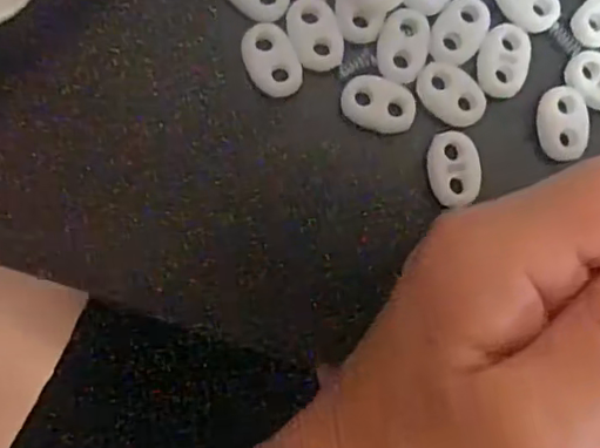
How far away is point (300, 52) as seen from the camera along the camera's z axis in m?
0.21

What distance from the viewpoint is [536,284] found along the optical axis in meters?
0.14

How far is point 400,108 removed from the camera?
0.21m

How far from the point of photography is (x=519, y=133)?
221 millimetres

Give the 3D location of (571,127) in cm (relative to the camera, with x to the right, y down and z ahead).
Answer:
(8.2, -2.9, 21.4)

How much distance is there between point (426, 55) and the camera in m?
0.21

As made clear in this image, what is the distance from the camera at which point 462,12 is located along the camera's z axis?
21.7 centimetres

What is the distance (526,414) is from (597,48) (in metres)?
0.13

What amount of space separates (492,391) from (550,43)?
0.13 meters

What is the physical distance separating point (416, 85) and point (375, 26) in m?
0.02

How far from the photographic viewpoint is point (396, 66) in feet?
0.70

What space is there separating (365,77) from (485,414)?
11.2 centimetres

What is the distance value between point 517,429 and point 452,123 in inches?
4.17

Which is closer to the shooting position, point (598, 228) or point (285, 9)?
point (598, 228)

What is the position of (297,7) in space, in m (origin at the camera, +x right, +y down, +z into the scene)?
(-0.001, -0.065, 0.213)

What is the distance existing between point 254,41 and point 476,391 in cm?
12.3

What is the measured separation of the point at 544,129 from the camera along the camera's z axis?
0.711 feet

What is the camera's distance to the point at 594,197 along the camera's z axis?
0.15 meters

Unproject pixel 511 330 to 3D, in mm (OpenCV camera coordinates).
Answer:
(43, 22, 143)

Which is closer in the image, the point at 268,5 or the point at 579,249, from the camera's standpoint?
the point at 579,249

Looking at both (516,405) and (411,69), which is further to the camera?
(411,69)
